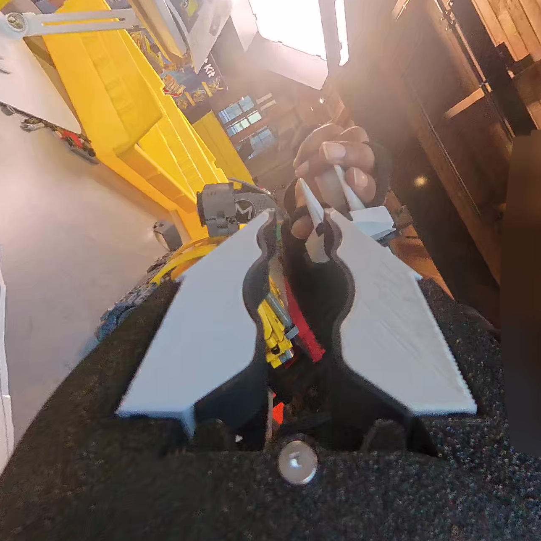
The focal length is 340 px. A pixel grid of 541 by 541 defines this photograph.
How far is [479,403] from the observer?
2.47 inches

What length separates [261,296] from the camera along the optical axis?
108 mm

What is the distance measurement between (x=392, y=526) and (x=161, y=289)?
0.074 meters

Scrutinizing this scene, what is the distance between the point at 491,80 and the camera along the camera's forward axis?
2.535 m

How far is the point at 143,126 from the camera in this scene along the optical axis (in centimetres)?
42.4

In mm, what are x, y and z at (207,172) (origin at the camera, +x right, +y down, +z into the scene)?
(-110, -184, 628)

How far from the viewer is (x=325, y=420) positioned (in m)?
0.415

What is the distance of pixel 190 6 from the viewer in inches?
13.85

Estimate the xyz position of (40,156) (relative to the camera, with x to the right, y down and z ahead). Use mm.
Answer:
(-204, -106, 325)

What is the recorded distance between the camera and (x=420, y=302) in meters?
0.085

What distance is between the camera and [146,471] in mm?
56

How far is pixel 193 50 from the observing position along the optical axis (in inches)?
16.40

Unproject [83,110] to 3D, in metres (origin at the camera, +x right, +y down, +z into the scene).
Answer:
(-0.240, -0.213, 0.459)
